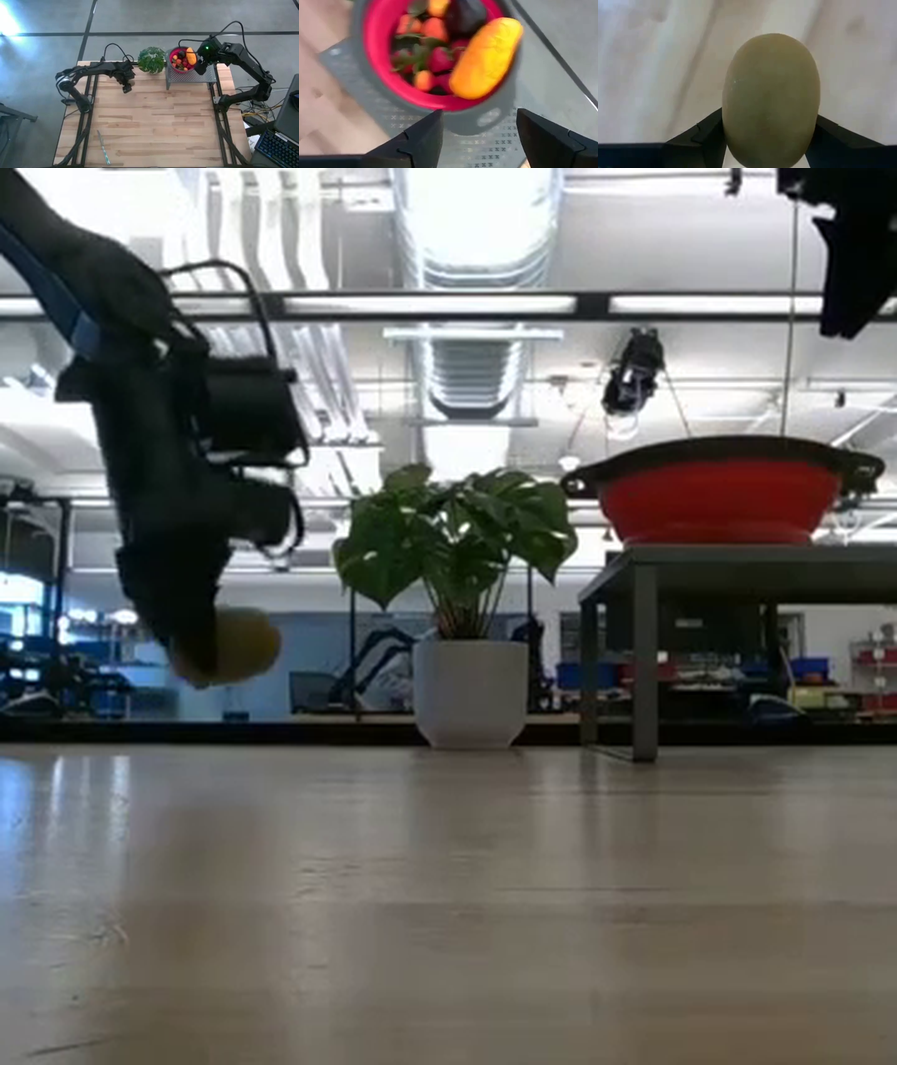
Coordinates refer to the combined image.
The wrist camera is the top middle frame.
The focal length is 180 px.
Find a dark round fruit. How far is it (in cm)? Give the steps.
Location: (466, 13)
Endpoints: (446, 15), (487, 15)
Span in the image = 487 − 446 = 41 px
Physical span ≈ 5.2 cm
Distance = focal length × physical span ÷ span in the image = 180 × 5.2 ÷ 41 = 22.8 cm
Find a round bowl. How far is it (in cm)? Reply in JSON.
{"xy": [383, 61], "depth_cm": 21.5}
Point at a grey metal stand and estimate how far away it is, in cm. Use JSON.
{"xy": [474, 155], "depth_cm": 27.6}
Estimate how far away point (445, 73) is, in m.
0.245
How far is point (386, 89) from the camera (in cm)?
17.9
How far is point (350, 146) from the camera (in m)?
0.342
